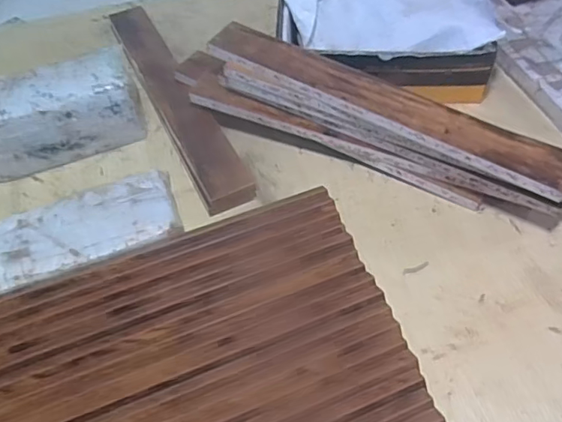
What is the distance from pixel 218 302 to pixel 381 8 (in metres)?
0.51

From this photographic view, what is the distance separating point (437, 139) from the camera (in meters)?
0.60

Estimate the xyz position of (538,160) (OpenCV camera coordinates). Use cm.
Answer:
(28.9, -5.6, 58.4)

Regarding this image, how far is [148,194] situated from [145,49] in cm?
33.3

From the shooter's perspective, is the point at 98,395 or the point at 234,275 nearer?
the point at 98,395

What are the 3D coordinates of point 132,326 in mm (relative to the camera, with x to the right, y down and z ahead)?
(-143, 112, 518)

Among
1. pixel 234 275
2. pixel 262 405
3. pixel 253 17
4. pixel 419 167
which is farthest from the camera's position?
pixel 253 17

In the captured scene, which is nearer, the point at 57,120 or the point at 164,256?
the point at 164,256

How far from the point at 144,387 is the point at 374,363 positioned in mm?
208

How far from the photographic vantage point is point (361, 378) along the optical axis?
0.47 m

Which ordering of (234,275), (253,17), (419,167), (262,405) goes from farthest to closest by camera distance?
(253,17) → (419,167) → (234,275) → (262,405)

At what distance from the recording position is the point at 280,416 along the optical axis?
0.46 m

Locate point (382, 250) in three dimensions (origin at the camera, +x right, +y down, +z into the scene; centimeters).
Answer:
(12.0, 4.7, 62.4)

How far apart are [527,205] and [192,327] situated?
411 millimetres

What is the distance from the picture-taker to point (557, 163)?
1.897ft

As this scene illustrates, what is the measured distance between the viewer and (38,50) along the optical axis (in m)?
0.92

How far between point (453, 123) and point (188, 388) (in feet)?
1.35

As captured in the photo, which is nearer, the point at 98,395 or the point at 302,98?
the point at 98,395

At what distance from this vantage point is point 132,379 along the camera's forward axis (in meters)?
0.48

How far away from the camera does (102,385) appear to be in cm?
48.2

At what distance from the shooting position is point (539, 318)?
0.56 m

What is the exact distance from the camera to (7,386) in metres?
0.49

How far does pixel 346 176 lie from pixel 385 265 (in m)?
0.15
